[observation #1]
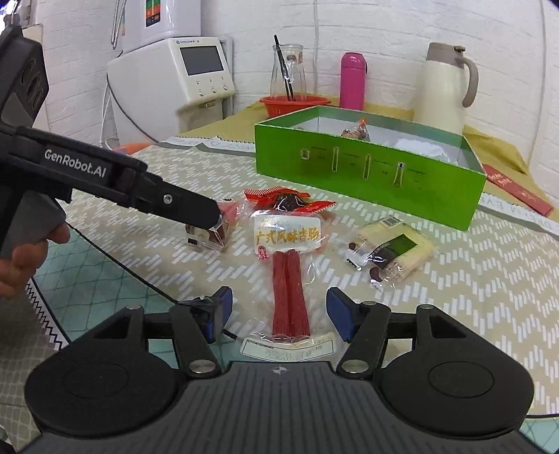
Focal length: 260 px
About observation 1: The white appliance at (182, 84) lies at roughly 23.5 in from the camera.
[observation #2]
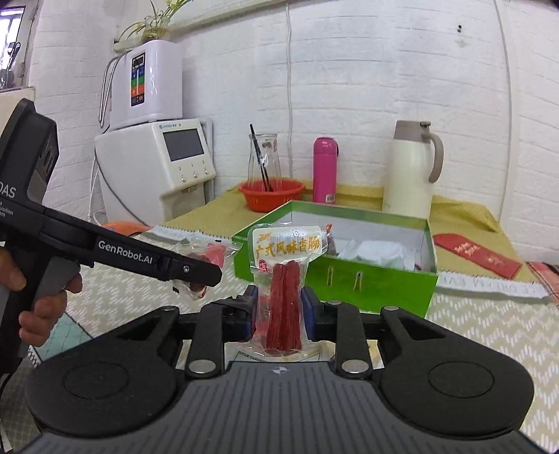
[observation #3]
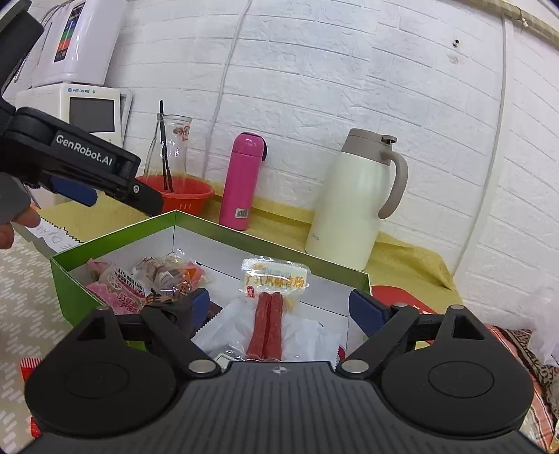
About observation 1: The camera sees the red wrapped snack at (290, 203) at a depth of 10.0 in.
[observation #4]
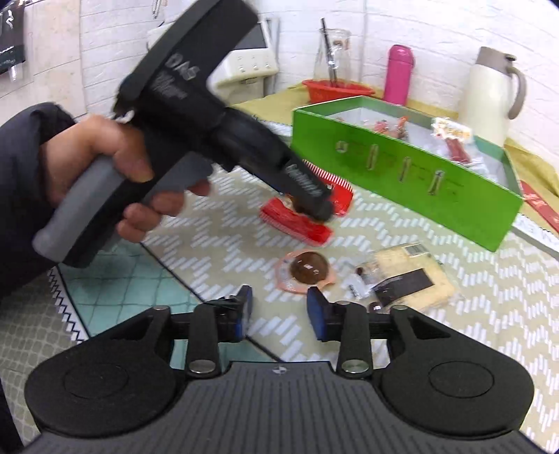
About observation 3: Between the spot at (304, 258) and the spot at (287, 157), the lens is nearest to the spot at (304, 258).
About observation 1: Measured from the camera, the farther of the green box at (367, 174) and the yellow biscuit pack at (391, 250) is the green box.
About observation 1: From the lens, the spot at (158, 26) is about 21.1 in away.
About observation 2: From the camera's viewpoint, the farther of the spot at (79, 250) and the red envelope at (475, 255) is the red envelope at (475, 255).
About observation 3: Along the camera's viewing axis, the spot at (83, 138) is 3.8 in out.
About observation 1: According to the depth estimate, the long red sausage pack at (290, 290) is 6.8 in from the camera.
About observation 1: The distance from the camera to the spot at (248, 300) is 6.8 in.
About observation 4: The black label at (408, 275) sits 6.6 in from the camera.
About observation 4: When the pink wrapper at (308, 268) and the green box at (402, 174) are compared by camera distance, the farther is the green box.
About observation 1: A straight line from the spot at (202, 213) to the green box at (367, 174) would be 7.5 in long.
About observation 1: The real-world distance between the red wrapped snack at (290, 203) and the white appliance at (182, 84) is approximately 22.5 in.
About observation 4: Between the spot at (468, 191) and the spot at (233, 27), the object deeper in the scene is the spot at (468, 191).
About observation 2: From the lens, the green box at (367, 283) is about 11.4 in away.
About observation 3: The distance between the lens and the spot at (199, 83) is 21.8 in.
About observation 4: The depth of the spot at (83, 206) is 4.3 in.
